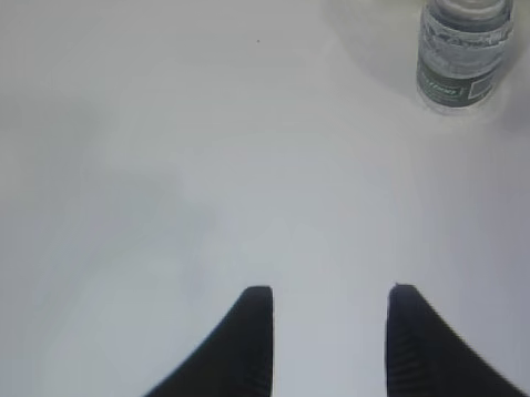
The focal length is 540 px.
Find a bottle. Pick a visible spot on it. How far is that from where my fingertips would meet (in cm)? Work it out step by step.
Where the fingertips would meet: pixel (328, 326), depth ≈ 12.0 cm
Bottle: pixel (467, 13), depth ≈ 31.2 cm
Forward = object depth - fingertip depth = 31.2 - 12.0 = 19.2 cm
Right of the fingertips ≈ 8.3 cm
Down from the fingertips ≈ -12.8 cm
Straight-line distance = sqrt(forward^2 + right^2 + down^2) = sqrt(19.2^2 + 8.3^2 + (-12.8)^2) = 24.5 cm
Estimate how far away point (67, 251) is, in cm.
47.3
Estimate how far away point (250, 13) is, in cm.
49.8
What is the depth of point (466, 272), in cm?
41.4
